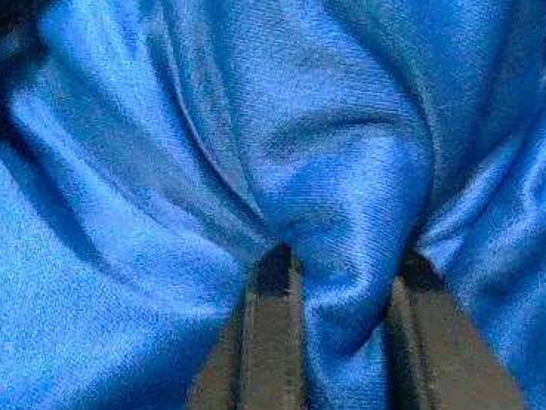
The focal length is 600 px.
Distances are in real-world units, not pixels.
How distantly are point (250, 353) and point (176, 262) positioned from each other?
3.0 centimetres

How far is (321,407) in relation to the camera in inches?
3.14

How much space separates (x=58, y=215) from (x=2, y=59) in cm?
3.4

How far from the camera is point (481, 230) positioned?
0.105 m

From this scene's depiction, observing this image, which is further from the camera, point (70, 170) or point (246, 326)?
point (70, 170)

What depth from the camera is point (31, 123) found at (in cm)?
11.1

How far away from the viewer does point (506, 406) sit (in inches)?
2.73

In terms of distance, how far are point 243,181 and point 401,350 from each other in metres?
0.037

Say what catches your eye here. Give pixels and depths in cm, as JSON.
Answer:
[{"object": "blue garment", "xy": [290, 99], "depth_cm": 8.7}]

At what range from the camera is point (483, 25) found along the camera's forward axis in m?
0.086

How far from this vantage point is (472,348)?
76mm

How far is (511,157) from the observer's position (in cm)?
10.7

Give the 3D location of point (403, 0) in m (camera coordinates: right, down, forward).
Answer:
(0.018, -0.029, 0.083)

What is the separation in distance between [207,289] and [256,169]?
0.021m

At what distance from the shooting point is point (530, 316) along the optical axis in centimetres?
10.1

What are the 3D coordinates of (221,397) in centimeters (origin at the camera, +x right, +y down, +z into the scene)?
(-0.6, 2.3, 7.1)

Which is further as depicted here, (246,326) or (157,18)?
(157,18)
